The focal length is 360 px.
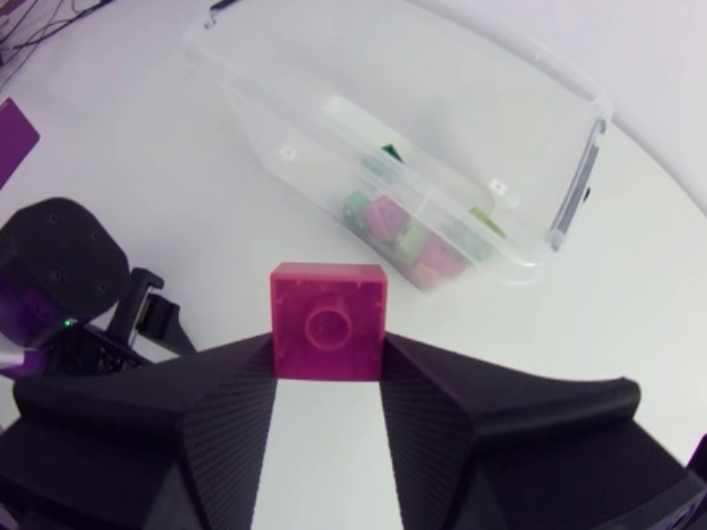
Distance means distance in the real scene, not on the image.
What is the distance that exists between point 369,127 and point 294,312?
1.113 ft

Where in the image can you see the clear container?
(313,130)

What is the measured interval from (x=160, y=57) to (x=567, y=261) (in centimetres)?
62.1

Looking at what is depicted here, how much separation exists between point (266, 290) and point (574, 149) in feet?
0.94

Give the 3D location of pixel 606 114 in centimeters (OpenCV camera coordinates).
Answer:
(18.8, -10.6, 19.9)

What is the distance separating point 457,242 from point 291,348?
0.11 m

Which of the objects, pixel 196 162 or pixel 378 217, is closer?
pixel 378 217

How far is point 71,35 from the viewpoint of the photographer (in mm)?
460

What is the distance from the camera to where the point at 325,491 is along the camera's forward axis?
0.27 meters

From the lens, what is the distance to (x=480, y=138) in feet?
1.05

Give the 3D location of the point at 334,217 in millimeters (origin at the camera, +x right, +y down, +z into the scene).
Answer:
(-18, -46, 350)

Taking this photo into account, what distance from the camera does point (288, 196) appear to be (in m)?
0.36

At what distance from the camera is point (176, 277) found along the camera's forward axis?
0.32m

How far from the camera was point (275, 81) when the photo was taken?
0.31 m

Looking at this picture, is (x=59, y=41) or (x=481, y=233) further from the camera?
(x=59, y=41)

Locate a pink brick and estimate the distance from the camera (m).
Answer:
[329, 309], 0.093 m

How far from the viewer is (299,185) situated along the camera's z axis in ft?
1.12

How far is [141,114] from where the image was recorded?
38.6 cm

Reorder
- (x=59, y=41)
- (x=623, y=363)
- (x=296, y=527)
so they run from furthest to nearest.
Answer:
(x=59, y=41), (x=623, y=363), (x=296, y=527)
